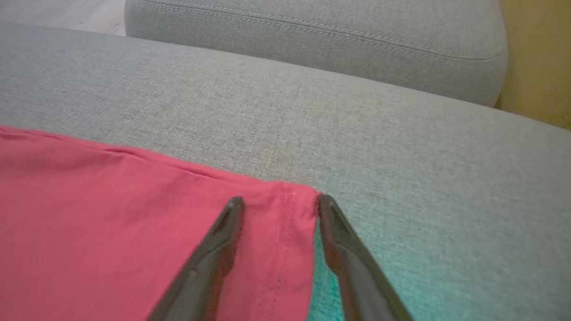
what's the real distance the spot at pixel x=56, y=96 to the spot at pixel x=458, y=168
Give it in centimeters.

25.7cm

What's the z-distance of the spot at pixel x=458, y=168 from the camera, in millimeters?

131mm

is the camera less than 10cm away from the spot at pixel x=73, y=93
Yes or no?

No

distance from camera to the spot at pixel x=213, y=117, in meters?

0.147m

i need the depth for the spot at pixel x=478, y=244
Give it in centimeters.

10.3cm

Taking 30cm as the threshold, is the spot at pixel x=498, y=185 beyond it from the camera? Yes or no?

No

